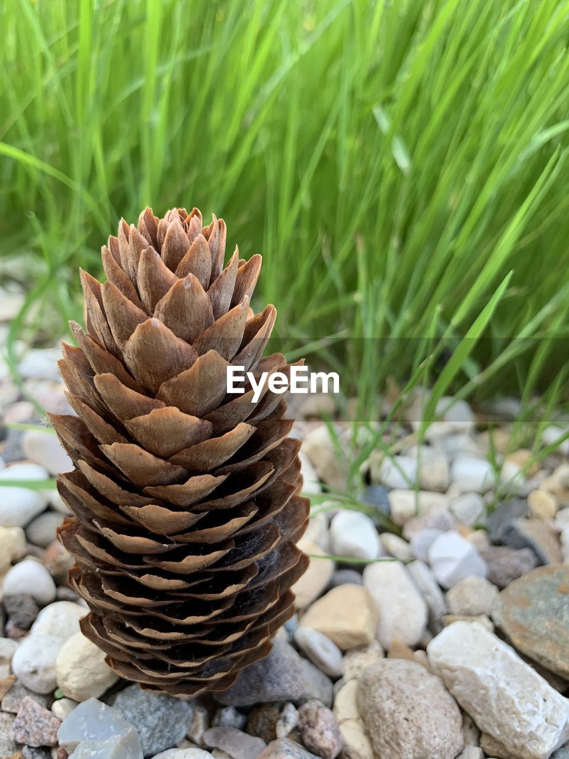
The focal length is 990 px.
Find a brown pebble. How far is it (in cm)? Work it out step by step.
Position in the image: (35, 725)
Edge pixels: (18, 711), (56, 744)
Size in the image = √((56 − 18)² + (744 − 711)²) = 50 px
True size ≈ 1.0 cm
Depth = focal length × true size / size in the image = 990 × 1.0 / 50 = 19.8 cm
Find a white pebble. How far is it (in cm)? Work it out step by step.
Position in the image: (395, 603)
Edge pixels: (380, 561), (411, 645)
Size in the image = √((411 − 380)² + (645 − 561)²) = 90 px
True size ≈ 2.2 cm
Depth = focal length × true size / size in the image = 990 × 2.2 / 90 = 24.2 cm
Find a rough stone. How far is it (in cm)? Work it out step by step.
Position in the image: (268, 679)
Edge pixels: (220, 702), (302, 661)
Size in the image = √((302 − 220)² + (702 − 661)²) = 92 px
True size ≈ 2.0 cm
Depth = focal length × true size / size in the image = 990 × 2.0 / 92 = 21.5 cm
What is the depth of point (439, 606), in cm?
24.7
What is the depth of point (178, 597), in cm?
19.3
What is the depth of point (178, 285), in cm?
17.5
